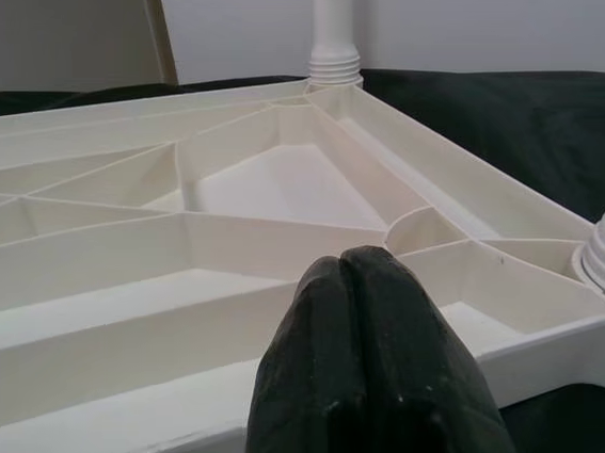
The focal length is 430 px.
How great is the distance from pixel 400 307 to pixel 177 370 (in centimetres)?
12.7

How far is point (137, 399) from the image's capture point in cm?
16.4

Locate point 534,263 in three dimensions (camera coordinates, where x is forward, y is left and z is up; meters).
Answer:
(0.180, -0.099, -0.016)

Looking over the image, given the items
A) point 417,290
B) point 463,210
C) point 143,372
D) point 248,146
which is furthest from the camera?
point 248,146

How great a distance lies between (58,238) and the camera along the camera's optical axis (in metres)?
0.203

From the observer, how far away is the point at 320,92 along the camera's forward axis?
0.373m

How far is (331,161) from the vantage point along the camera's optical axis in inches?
13.34

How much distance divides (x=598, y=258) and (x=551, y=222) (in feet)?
0.145

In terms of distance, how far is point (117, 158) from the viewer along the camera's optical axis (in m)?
0.292

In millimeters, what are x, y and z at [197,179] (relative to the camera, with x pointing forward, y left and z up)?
(318, 77, 35)

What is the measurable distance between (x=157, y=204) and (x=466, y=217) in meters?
0.199

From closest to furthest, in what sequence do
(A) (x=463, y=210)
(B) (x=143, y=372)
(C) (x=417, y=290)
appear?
(C) (x=417, y=290)
(B) (x=143, y=372)
(A) (x=463, y=210)

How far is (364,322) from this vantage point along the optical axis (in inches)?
2.63

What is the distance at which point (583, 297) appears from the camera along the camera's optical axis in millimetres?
144

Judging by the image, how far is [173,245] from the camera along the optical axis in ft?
0.715

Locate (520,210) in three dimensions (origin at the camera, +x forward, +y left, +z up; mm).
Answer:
(203, -104, 8)

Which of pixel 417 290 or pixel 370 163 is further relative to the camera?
pixel 370 163

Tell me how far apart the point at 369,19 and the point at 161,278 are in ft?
1.392

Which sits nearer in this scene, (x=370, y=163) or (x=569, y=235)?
(x=569, y=235)

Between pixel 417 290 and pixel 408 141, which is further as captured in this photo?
pixel 408 141

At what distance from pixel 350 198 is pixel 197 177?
0.373ft

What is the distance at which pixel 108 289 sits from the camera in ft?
0.718

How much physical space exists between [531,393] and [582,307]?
35 millimetres
